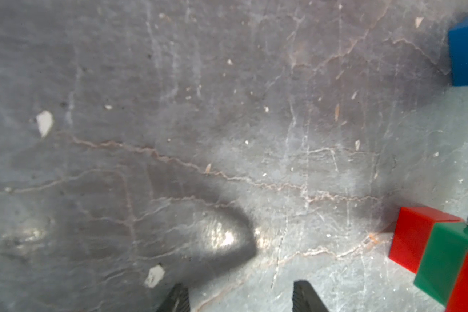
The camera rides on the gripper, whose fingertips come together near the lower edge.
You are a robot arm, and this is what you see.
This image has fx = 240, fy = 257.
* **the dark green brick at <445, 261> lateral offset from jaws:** right 0.10 meters
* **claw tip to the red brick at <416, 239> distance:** 0.11 meters
